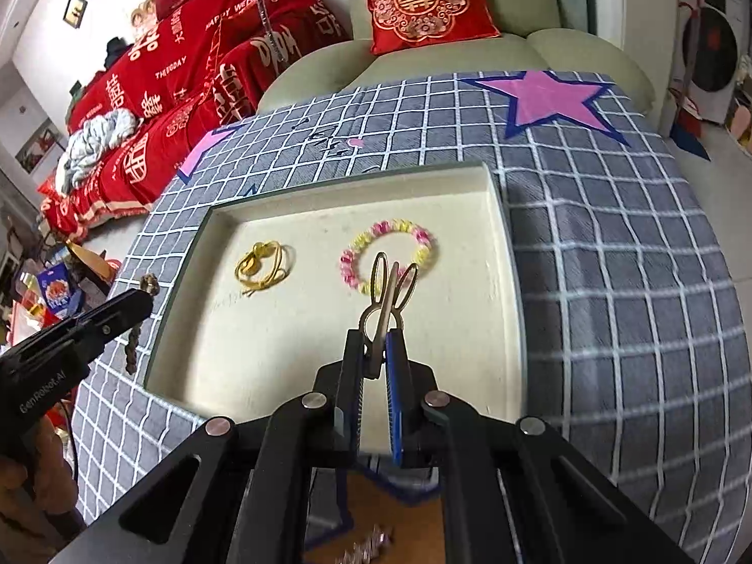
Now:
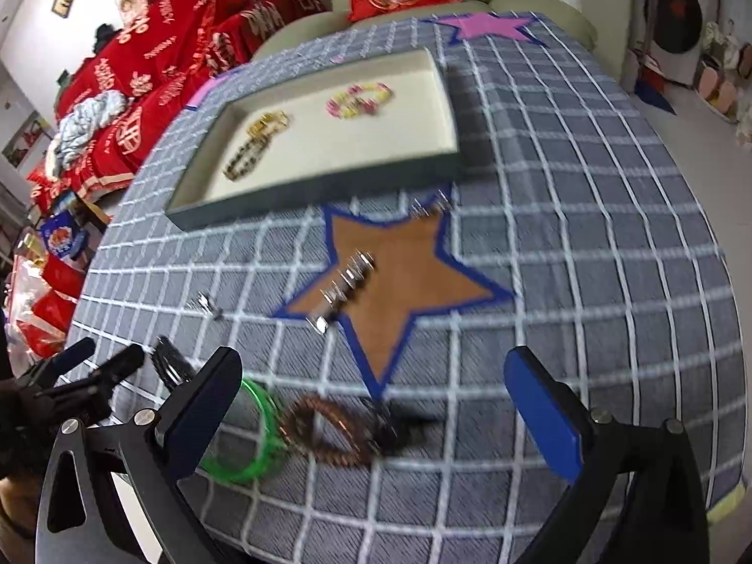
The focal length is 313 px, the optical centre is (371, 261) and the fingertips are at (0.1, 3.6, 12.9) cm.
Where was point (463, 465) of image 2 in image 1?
out of view
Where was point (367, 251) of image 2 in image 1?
[387, 526]
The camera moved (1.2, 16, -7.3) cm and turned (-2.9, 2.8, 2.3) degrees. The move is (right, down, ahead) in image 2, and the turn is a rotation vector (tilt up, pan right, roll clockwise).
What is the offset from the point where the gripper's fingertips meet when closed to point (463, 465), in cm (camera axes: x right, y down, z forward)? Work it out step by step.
Same point in image 1: out of view, so can't triangulate
Depth ≈ 13.8 cm
Right of the camera ≈ 5.0 cm
Down from the camera ≈ 11.1 cm
Offset = (right, down, depth) − fingertips = (5.0, 11.1, 13.8) − (0.1, 3.6, 12.9) = (4.9, 7.5, 0.9) cm
Between the fingers? no
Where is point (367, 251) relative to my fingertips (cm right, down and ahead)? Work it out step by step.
Same point in image 1: (387, 526)
Lens distortion: too large to triangulate
Depth ≈ 22.2 cm
Right of the camera = (x − centre x) × depth ÷ focal length = (367 − 371) × 22.2 ÷ 313 = -0.3 cm
Down from the camera = (y − centre y) × depth ÷ focal length = (251 − 261) × 22.2 ÷ 313 = -0.7 cm
Offset = (right, down, depth) − fingertips = (-0.3, -0.7, 22.2) − (0.1, 3.6, 12.9) = (-0.4, -4.3, 9.3) cm
Between the fingers? no
